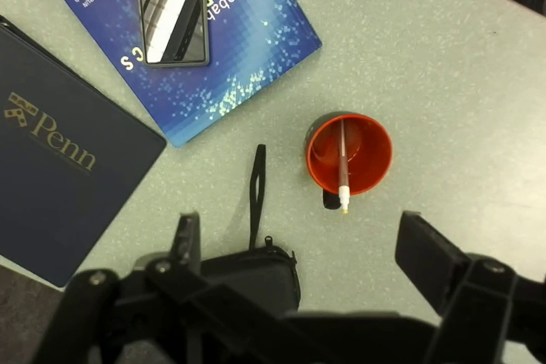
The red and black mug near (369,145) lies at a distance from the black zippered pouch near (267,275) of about 20.5 centimeters.
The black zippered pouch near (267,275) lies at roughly 48.6 centimeters from the camera.
